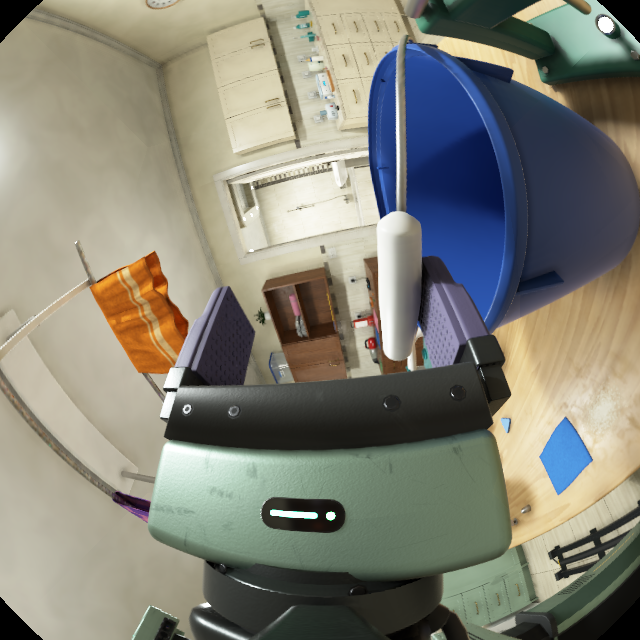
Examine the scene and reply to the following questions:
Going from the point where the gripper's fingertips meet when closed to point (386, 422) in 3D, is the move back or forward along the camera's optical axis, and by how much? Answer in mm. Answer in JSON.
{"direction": "back", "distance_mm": 74}

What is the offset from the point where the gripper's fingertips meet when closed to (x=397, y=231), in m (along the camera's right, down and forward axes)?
(0.025, -0.022, -0.043)

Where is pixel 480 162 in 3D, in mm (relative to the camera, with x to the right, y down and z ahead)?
(230, -226, 265)

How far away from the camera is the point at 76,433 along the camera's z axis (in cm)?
72.2

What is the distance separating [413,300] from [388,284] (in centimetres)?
1.5

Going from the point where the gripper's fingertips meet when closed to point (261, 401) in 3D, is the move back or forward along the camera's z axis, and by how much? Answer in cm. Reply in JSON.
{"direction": "back", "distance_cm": 6.3}

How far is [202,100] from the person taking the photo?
1.749 metres

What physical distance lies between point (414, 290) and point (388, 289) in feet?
0.038

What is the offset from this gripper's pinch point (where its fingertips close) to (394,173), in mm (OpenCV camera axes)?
(98, -190, 169)

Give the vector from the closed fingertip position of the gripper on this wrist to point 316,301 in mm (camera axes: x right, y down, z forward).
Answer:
(-45, -206, 2856)

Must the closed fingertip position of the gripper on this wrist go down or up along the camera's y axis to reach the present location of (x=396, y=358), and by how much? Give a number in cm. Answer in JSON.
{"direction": "down", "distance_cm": 3.4}

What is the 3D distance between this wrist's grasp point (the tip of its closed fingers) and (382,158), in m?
0.270

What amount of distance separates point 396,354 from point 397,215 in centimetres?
7.9

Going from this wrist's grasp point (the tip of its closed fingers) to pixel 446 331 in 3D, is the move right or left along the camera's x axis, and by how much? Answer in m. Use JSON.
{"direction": "right", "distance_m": 0.042}

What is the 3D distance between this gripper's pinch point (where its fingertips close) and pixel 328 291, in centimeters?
249.4

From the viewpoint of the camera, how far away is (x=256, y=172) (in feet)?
7.651

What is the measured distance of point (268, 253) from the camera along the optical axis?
267.0 cm

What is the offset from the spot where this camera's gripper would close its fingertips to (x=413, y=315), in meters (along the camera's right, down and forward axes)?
(0.041, 0.009, -0.014)

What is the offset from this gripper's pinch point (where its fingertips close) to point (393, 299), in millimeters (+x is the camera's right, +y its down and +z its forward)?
(29, 2, -21)

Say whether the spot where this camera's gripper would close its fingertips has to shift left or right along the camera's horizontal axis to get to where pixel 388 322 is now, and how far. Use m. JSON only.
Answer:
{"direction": "right", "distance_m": 0.030}
